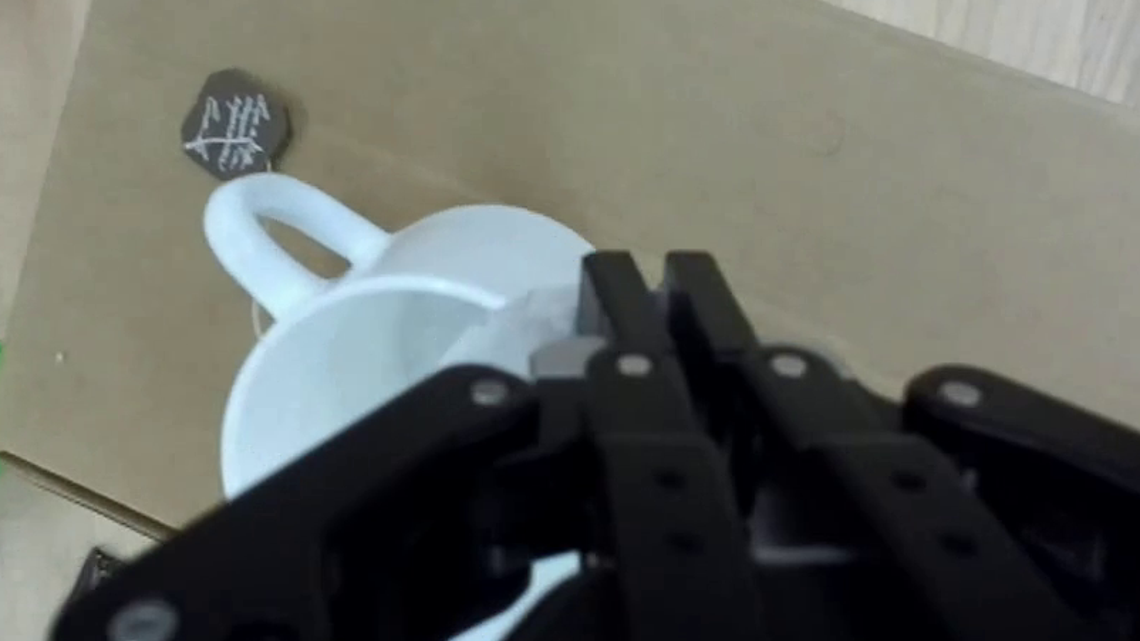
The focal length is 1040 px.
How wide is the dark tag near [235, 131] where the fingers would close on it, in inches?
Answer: 1.1
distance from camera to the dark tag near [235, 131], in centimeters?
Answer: 28.3
